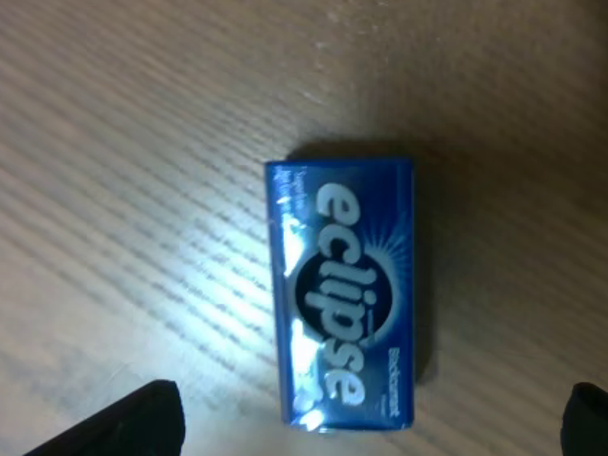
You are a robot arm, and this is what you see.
the blue wrapper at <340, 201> separation from fingertips: 5.0 cm.
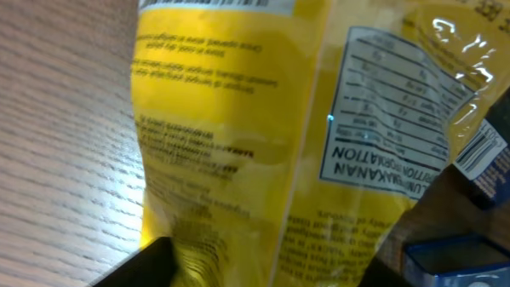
the small blue packet at <461, 268> separation from fingertips: 8.8 cm.
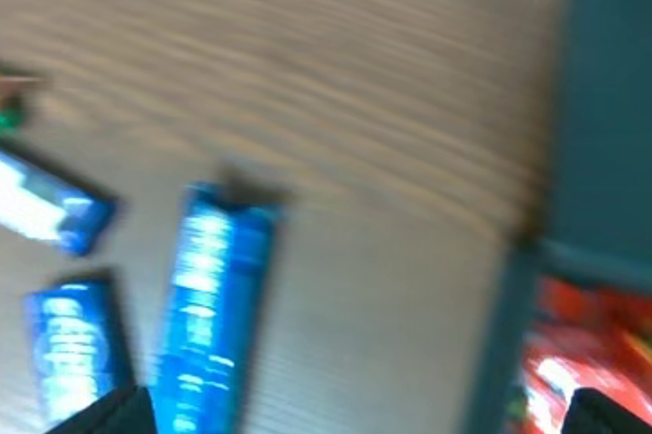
the blue wrapper at <227, 231> separation from fingertips: 21.8 cm.
